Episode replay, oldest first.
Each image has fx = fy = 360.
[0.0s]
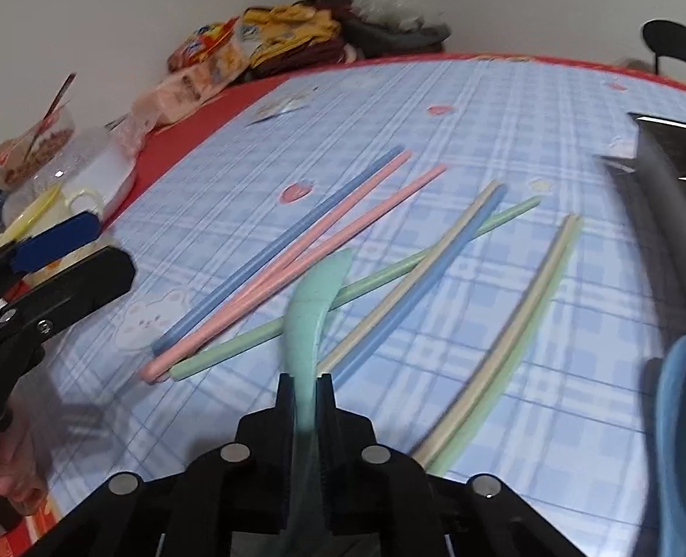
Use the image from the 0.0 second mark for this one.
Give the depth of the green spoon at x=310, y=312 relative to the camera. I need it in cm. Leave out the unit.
16.6

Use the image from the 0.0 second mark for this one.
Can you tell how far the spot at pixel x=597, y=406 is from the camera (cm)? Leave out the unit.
10.6

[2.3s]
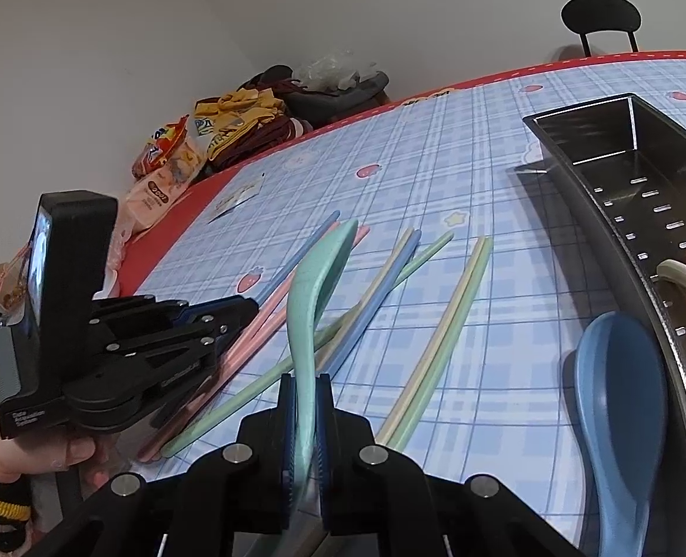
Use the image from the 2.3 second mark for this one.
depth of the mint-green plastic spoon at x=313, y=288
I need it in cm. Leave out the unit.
12.6

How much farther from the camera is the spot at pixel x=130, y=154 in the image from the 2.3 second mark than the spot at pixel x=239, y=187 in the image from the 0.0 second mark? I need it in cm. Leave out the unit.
45.3

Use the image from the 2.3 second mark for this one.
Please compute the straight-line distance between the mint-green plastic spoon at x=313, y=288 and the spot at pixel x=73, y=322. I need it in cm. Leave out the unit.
10.1

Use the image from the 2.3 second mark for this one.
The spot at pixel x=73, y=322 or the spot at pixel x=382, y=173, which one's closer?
spot at pixel x=73, y=322

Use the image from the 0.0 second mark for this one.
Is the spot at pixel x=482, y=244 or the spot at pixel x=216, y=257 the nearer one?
spot at pixel x=482, y=244

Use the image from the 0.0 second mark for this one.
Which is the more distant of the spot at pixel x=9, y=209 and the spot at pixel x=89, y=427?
spot at pixel x=9, y=209

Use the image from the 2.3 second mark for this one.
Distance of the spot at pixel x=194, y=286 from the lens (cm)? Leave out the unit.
34.9

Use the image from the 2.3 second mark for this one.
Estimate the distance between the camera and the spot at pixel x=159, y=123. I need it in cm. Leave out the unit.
82.9

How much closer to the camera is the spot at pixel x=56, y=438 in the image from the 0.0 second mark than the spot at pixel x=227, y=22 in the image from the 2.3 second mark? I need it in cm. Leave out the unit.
89.8

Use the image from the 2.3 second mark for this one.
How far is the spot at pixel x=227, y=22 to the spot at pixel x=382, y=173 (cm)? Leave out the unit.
121.4

